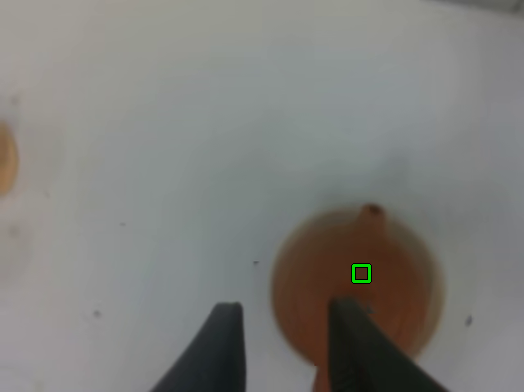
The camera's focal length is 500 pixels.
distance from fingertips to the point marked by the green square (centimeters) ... 18.8
